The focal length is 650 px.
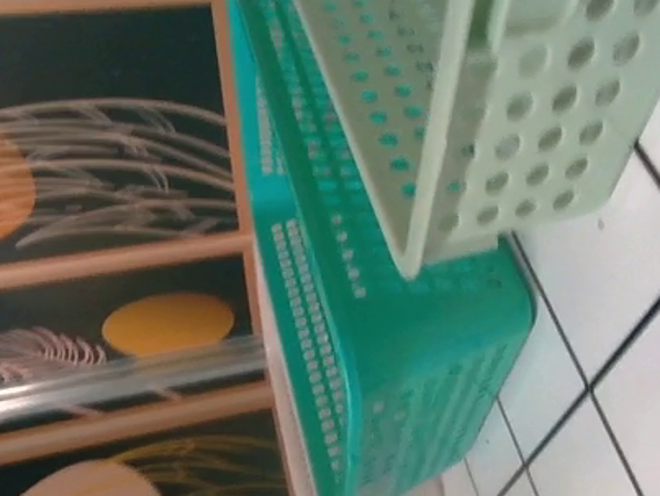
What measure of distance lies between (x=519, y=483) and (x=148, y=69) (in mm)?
478

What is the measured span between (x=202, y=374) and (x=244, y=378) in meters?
0.065

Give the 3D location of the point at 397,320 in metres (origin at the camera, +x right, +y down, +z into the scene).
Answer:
(0.028, 0.030, 0.268)

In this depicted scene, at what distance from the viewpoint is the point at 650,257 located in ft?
0.706

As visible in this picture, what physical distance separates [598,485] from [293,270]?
35.0 cm

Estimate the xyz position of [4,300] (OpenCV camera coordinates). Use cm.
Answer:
(-39.4, 6.6, 82.6)

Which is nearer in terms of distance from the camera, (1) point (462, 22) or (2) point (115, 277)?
(1) point (462, 22)

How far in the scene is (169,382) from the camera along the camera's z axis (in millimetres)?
1002

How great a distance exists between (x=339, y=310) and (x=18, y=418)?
0.876m

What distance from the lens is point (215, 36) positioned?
1.979ft

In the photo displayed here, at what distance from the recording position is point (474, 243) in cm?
22.5

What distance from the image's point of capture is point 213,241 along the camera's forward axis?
32.44 inches

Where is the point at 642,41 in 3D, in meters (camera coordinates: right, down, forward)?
(0.088, -0.058, 0.178)

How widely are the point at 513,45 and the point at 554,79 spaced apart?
0.075 ft

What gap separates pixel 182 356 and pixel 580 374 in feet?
2.668

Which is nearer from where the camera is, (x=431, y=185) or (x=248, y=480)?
(x=431, y=185)

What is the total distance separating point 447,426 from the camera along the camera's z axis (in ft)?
1.147

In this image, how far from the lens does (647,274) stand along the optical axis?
0.218 metres

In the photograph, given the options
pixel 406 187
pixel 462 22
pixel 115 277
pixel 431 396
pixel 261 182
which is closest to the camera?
pixel 462 22

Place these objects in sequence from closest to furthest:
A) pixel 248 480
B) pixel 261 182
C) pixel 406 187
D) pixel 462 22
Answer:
pixel 462 22 → pixel 406 187 → pixel 261 182 → pixel 248 480

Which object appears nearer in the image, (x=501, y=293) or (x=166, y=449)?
(x=501, y=293)

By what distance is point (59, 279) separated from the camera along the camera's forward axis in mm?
818

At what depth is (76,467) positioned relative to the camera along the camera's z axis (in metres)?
0.928
